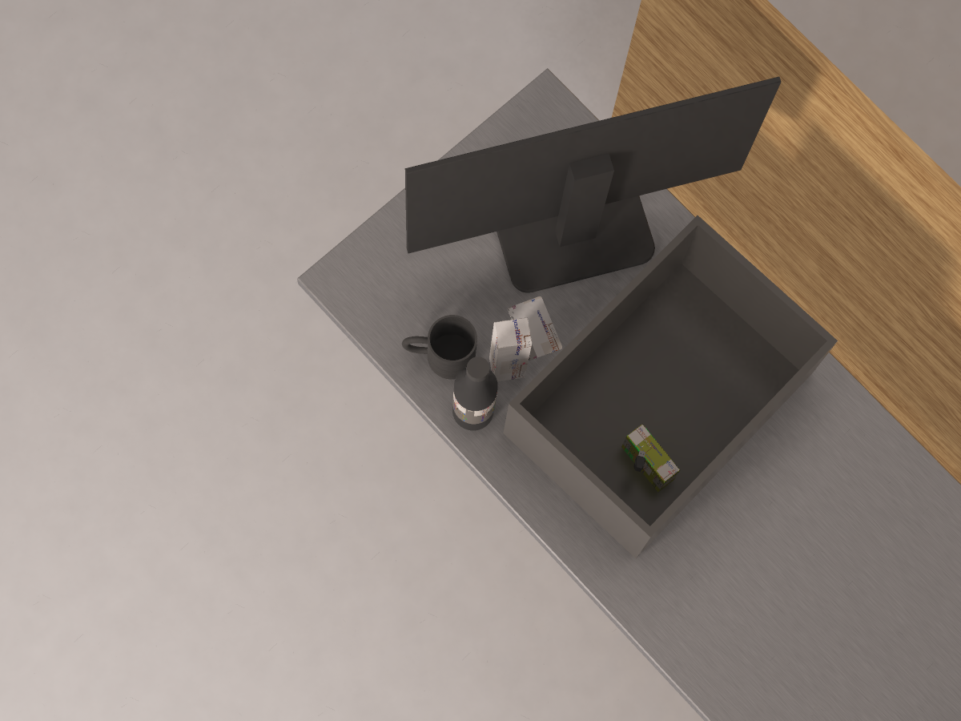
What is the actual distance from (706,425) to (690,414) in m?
0.03

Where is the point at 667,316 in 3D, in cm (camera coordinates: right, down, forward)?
(27.4, -6.4, 268.1)

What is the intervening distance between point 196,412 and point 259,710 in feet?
1.76

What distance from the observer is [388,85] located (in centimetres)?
343.4

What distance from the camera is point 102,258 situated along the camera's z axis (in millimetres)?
3324

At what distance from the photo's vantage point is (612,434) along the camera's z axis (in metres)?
2.63

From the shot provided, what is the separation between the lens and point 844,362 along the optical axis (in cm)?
329.4

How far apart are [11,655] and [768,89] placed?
1632mm

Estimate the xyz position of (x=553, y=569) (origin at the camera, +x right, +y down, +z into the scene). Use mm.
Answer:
(128, 364, 3197)

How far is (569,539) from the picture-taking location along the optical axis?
2.59 m

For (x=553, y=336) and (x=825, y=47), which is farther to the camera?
(x=825, y=47)

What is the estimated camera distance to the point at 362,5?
3.48 metres

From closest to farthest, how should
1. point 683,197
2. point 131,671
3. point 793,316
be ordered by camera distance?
point 793,316 < point 131,671 < point 683,197

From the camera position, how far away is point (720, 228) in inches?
130.73

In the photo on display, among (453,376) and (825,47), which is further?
(825,47)

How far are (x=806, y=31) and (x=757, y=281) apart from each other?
111.4cm

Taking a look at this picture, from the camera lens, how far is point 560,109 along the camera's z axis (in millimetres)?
2768
